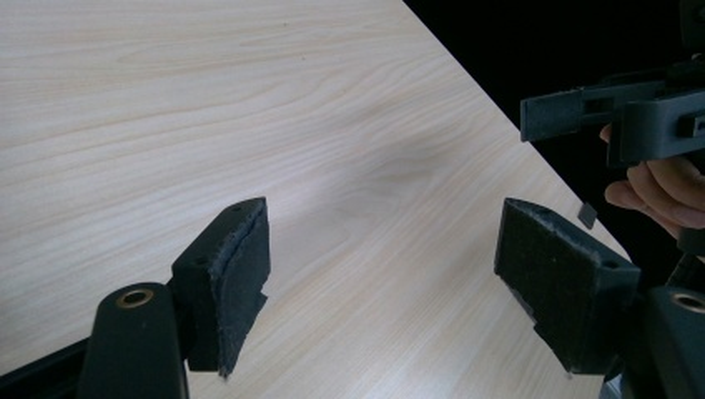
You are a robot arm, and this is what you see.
The spot at pixel (x=138, y=253) — depth? about 19.3 cm
need distance the spot at pixel (x=343, y=301) to the spot at pixel (x=443, y=301) about 8.5 cm
What distance separates the spot at pixel (x=451, y=276) from the spot at pixel (x=389, y=67)? about 24.6 cm
Report the depth value at the spot at pixel (x=451, y=276). about 29.1 cm
Report the depth value at the spot at pixel (x=443, y=301). about 27.3 cm
Estimate the distance between the camera and the spot at pixel (x=574, y=205). about 44.6 cm
Please report the distance between the lens and the spot at pixel (x=389, y=67). about 40.9 cm
what depth is the spot at pixel (x=624, y=133) at about 14.5 cm
